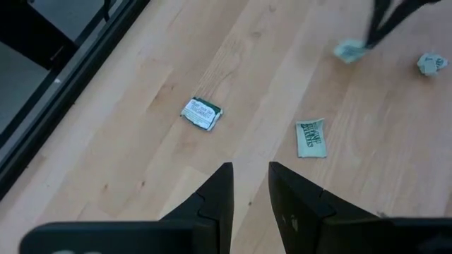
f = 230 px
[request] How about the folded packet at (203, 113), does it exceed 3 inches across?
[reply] no
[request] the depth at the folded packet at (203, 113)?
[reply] Depth: 12.4 inches.
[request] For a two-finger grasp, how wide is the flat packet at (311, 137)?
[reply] I'd estimate 1.3 inches.
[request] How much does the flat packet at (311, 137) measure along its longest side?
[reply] Looks like 1.9 inches.
